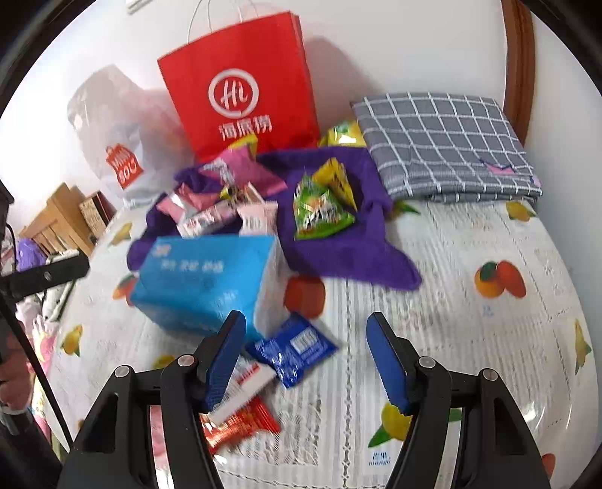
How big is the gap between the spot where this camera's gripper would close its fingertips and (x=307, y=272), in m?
0.112

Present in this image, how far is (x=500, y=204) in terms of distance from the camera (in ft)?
0.863

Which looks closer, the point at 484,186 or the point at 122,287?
the point at 484,186

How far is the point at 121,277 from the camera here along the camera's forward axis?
28.8 centimetres

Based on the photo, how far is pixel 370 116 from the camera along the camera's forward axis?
330 millimetres

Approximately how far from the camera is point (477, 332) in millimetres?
167

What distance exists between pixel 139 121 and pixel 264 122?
237mm

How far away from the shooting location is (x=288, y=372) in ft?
0.559

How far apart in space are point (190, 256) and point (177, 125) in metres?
0.343

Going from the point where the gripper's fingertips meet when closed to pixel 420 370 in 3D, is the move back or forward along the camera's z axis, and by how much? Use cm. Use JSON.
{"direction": "back", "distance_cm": 6.1}

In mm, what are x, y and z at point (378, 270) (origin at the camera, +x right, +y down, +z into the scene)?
(68, 14, 212)

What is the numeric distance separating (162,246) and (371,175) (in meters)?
0.271

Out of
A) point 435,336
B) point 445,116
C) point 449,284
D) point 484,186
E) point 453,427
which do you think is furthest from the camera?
point 445,116

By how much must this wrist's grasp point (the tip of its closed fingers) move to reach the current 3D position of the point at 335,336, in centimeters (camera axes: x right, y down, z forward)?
(2.5, 3.5, 6.8)

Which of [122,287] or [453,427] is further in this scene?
[122,287]

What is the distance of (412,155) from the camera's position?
29.0 cm

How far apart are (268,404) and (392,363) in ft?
0.447

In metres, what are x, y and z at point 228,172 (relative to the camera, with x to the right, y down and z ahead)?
(-0.108, -0.117, 0.297)

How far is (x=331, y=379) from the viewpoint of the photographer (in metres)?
0.173

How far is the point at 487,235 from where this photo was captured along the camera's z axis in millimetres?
233

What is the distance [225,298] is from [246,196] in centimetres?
18.0

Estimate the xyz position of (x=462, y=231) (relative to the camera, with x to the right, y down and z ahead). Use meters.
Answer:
(0.197, -0.030, 0.243)

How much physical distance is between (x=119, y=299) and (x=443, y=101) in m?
0.647

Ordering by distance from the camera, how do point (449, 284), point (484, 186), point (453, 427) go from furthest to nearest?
point (484, 186) → point (449, 284) → point (453, 427)

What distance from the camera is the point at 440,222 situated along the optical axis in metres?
0.260

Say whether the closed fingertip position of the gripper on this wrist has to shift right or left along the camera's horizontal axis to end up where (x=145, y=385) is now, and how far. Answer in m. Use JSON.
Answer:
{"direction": "left", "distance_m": 0.060}

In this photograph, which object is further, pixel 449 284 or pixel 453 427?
pixel 449 284
